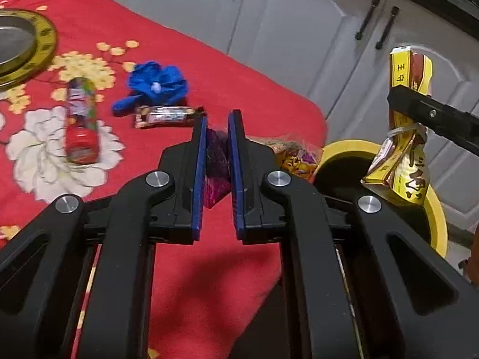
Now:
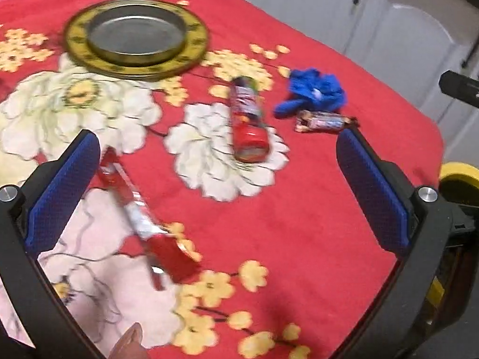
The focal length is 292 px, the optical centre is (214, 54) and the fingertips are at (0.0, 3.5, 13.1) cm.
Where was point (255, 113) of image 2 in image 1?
[82, 113]
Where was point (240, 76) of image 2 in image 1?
[76, 78]
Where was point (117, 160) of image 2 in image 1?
out of view
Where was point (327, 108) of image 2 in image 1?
[167, 101]
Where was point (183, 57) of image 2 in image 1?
[30, 64]
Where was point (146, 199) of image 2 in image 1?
out of view
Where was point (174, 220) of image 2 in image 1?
[12, 223]
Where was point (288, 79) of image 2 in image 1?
[130, 74]
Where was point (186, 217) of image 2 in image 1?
[21, 221]
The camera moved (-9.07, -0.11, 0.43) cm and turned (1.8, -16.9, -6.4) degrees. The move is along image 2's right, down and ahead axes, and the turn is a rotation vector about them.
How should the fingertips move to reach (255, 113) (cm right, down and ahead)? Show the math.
In image 1: (82, 113)
Lens distortion: too large to triangulate
Depth ≈ 27.4 cm
Right of the camera = (x - centre x) · depth / focal length = (255 - 214) · 27.4 / 292 = 3.8 cm
Down from the camera = (y - centre y) · depth / focal length = (113 - 54) · 27.4 / 292 = 5.5 cm
Offset = (right, down, depth) - fingertips = (3.8, 5.5, 27.4) - (0.0, 3.5, 13.1) = (3.8, 2.0, 14.3) cm
Is that point where the fingertips would close? no
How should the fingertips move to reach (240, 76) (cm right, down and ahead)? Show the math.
In image 1: (76, 78)
Lens distortion: too large to triangulate
Depth ≈ 31.9 cm
Right of the camera = (x - centre x) · depth / focal length = (240 - 214) · 31.9 / 292 = 2.8 cm
Down from the camera = (y - centre y) · depth / focal length = (76 - 54) · 31.9 / 292 = 2.4 cm
Offset = (right, down, depth) - fingertips = (2.8, 2.4, 31.9) - (0.0, 3.5, 13.1) = (2.8, -1.1, 18.8) cm
Is that point where the fingertips would close? no
